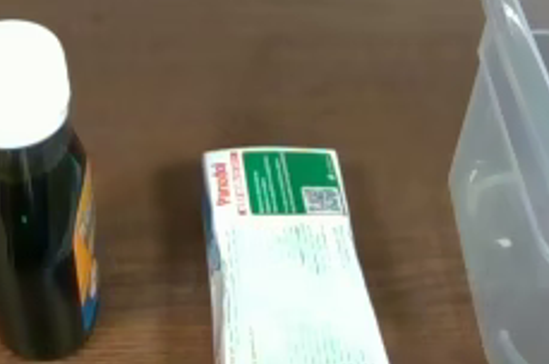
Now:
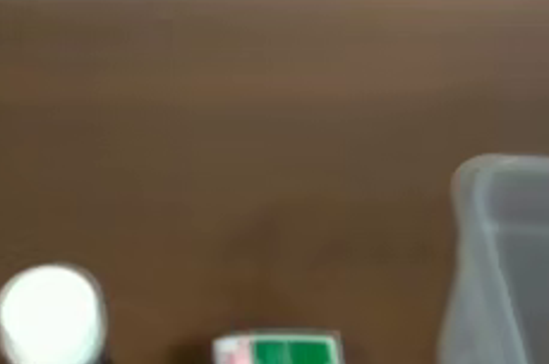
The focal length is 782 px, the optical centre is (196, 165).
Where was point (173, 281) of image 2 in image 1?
[158, 107]
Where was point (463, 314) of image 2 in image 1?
[482, 117]
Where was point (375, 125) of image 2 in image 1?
out of view
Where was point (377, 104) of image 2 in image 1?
out of view
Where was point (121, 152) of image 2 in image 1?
out of view
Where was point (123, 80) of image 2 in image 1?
out of view
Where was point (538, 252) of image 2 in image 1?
out of view
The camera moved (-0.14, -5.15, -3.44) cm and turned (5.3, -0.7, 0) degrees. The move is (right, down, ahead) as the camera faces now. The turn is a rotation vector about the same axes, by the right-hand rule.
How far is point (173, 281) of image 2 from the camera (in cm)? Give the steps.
In image 1: (158, 107)
Lens distortion: small
With the camera's turn undone = (158, 107) rotated by (-5.3, 0.7, 0) degrees = (168, 179)
Parallax in y = 179 - 281 = -102 px
Pixels from centre = 179 - 165 = 14 px
Depth = (focal length × move down - pixels from centre × move ahead) / parallax = (782 × (-5.15) - 14 × (-3.44)) / (-102) = (-4027.3 - (-48.16)) / (-102) = -3979.14 / (-102) = 39.0 cm
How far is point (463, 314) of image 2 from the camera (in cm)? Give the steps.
In image 1: (482, 117)
Lens distortion: small
With the camera's turn undone = (482, 117) rotated by (-5.3, 0.7, 0) degrees = (492, 189)
Parallax in y = 189 - 314 = -125 px
Pixels from centre = 189 - 165 = 24 px
Depth = (focal length × move down - pixels from centre × move ahead) / parallax = (782 × (-5.15) - 24 × (-3.44)) / (-125) = (-4027.3 - (-82.56)) / (-125) = -3944.74 / (-125) = 31.6 cm
